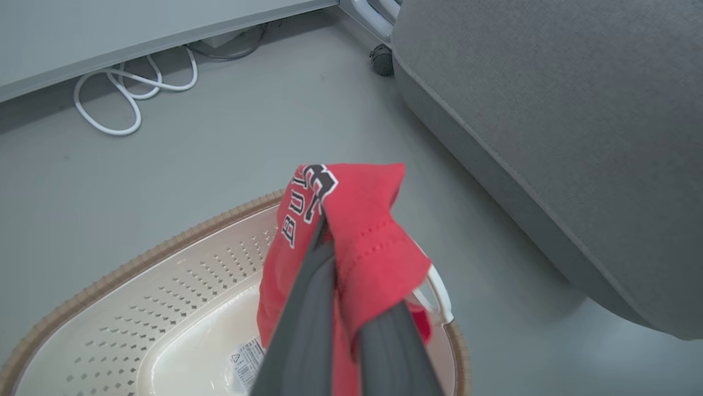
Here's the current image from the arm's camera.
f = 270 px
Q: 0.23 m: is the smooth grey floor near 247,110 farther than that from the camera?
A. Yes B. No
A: A.
